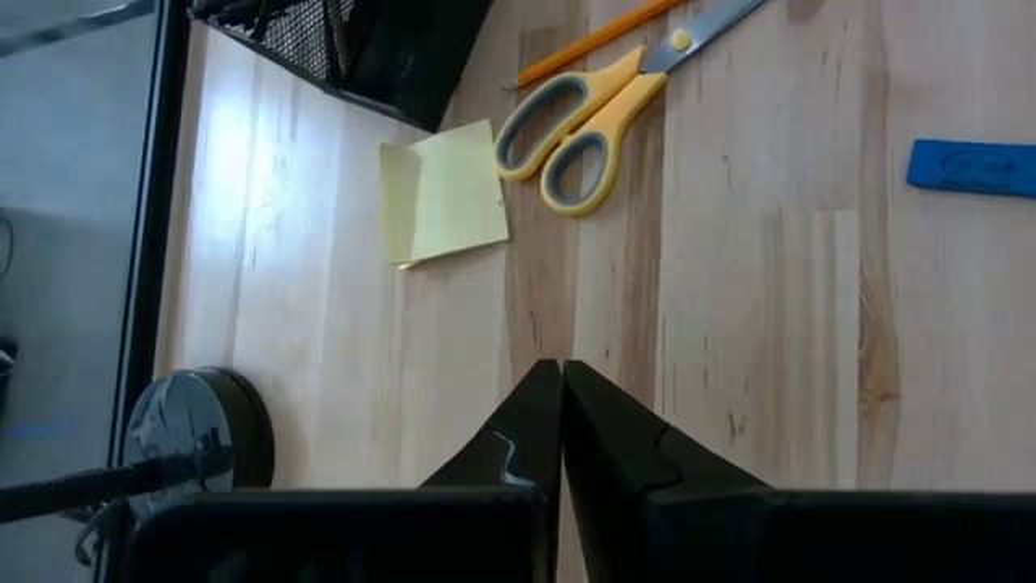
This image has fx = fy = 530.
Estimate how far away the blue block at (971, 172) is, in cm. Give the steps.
Real size ≈ 2.0 cm
Edge pixels: (970, 191), (975, 143)
Size in pixels = √((975 − 970)² + (191 − 143)²) = 48 px
Depth = focal length × real size ÷ size in pixels = 530 × 2.0 ÷ 48 = 22.1 cm
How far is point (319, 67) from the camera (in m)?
0.31
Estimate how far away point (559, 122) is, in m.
0.29
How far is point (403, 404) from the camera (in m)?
0.32
